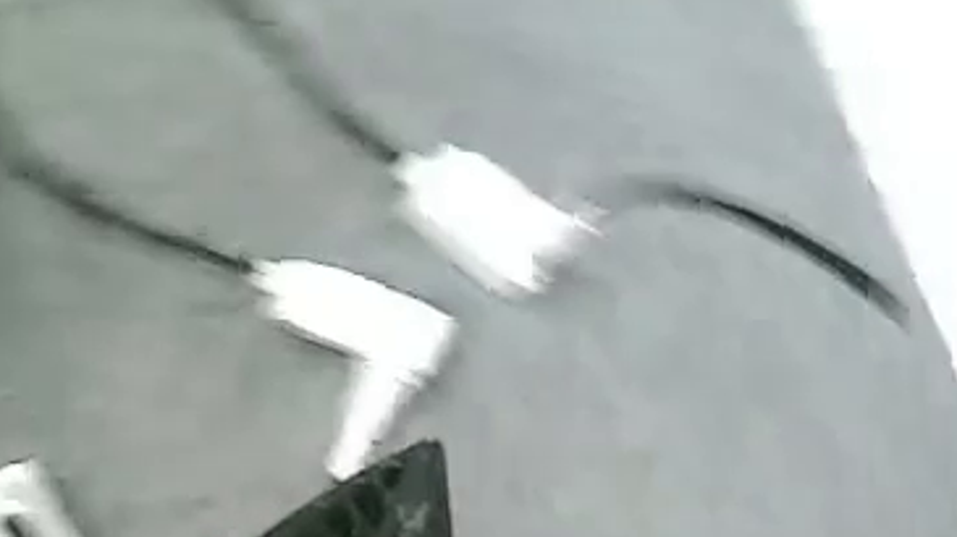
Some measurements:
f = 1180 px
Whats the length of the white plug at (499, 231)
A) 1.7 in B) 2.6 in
B)
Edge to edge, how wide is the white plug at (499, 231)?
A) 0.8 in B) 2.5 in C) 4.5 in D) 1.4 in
D)
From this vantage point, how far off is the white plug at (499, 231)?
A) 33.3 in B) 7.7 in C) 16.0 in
C)
